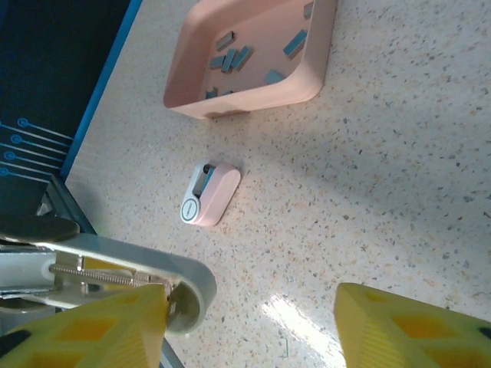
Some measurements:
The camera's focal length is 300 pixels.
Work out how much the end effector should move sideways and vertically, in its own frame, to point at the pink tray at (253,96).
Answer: right: 0.4cm, then up: 2.8cm
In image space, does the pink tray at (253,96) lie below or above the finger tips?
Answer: above
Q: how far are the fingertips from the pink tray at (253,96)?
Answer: approx. 19.4cm
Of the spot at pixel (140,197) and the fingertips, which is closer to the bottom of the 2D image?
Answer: the fingertips
